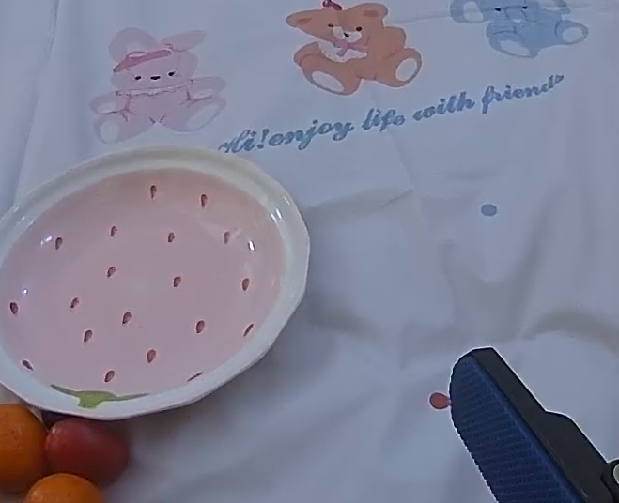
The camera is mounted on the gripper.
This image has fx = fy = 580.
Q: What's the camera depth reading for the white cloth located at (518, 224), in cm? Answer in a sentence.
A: It's 32.6 cm away.
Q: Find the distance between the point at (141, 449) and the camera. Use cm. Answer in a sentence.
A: It's about 25.3 cm away.
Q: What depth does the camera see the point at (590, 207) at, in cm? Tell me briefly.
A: Somewhere near 32.5 cm.
